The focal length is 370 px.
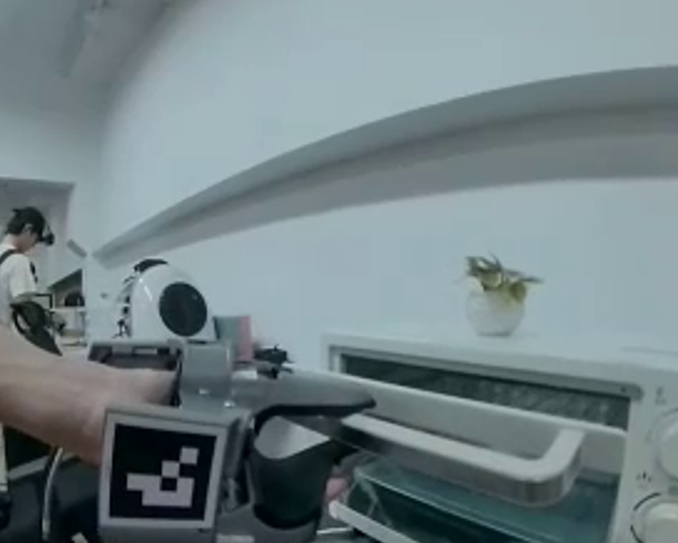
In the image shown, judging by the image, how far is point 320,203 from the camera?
4.298 ft

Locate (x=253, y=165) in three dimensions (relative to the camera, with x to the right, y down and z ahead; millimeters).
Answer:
(-299, -365, 1355)

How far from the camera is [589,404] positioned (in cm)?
21.8

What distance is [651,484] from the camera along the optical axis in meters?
0.166

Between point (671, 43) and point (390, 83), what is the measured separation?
2.057ft

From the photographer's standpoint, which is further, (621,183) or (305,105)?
(305,105)

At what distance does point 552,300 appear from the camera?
730 mm

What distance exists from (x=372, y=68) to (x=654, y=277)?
2.796 ft

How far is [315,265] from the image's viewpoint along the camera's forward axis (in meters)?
1.304

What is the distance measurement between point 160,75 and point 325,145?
5.821 feet

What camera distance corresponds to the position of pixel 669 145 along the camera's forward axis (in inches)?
22.85

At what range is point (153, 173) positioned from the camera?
84.01 inches

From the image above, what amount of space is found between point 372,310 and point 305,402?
0.881 m

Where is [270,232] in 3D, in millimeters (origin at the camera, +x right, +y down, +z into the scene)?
(-262, -149, 1508)

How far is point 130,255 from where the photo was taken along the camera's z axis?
2822 mm

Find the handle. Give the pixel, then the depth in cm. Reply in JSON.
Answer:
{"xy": [467, 457], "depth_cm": 18.1}

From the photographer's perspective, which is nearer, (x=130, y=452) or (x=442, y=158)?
(x=130, y=452)

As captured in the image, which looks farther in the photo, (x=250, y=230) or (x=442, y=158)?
(x=250, y=230)
